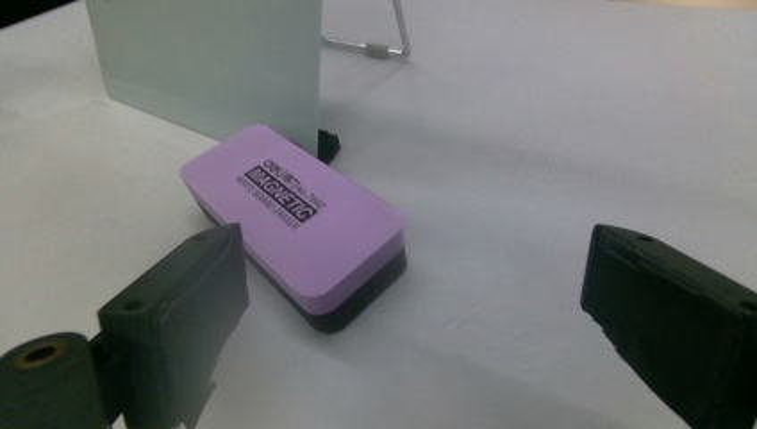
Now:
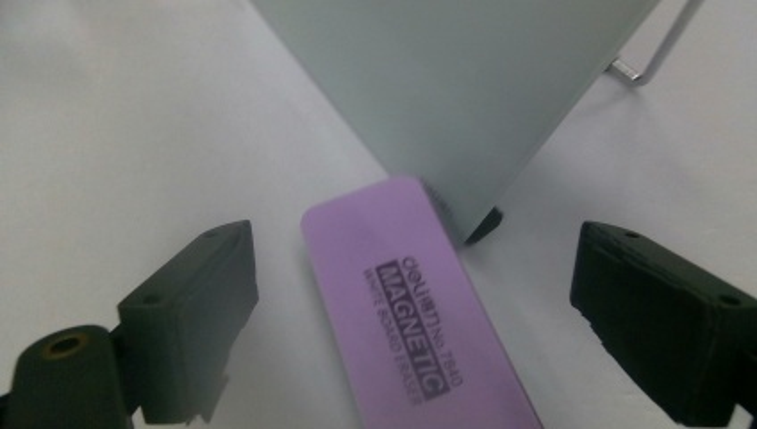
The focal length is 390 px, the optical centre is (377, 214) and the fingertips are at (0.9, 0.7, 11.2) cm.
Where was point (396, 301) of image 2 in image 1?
[265, 184]
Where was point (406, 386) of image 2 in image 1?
[285, 223]
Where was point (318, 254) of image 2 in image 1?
[198, 182]
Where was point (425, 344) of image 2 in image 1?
[292, 196]
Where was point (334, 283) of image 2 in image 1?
[214, 193]
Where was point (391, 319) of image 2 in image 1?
[264, 193]
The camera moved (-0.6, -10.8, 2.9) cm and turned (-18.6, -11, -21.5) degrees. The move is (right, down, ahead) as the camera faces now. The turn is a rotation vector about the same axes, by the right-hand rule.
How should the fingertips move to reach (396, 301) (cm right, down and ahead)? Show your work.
Match in image 1: (265, 184)
Lens distortion: small
With the camera's turn undone = (265, 184) rotated by (18.6, 11, 21.5) degrees = (379, 26)
Parallax in y = 26 - 301 = -275 px
Pixels from centre = 26 - 214 = -188 px
Depth = (focal length · move down - pixels from centre · move ahead) / parallax = (390 · (-10.8) - (-188) · 2.9) / (-275) = (-4212 - (-545.2)) / (-275) = -3666.8 / (-275) = 13.3 cm
Right of the camera = (x - centre x) · depth / focal length = (396 - 377) · 13.3 / 390 = 0.6 cm
Down from the camera = (y - centre y) · depth / focal length = (301 - 214) · 13.3 / 390 = 3.0 cm
Offset = (right, down, depth) - fingertips = (0.6, 3.0, 13.3) - (0.9, 0.7, 11.2) = (-0.3, 2.3, 2.1) cm
Between the fingers? no
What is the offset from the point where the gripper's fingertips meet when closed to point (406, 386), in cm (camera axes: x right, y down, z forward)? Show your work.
Match in image 1: (285, 223)
Lens distortion: small
With the camera's turn undone = (285, 223) rotated by (18.6, 11, 21.5) degrees = (385, 75)
Parallax in y = 75 - 386 = -311 px
Pixels from centre = 75 - 214 = -139 px
Depth = (focal length · move down - pixels from centre · move ahead) / parallax = (390 · (-10.8) - (-139) · 2.9) / (-311) = (-4212 - (-403.1)) / (-311) = -3808.9 / (-311) = 12.2 cm
Right of the camera = (x - centre x) · depth / focal length = (406 - 377) · 12.2 / 390 = 0.9 cm
Down from the camera = (y - centre y) · depth / focal length = (386 - 214) · 12.2 / 390 = 5.4 cm
Offset = (right, down, depth) - fingertips = (0.9, 5.4, 12.2) - (0.9, 0.7, 11.2) = (0.0, 4.7, 1.0) cm
Between the fingers? no
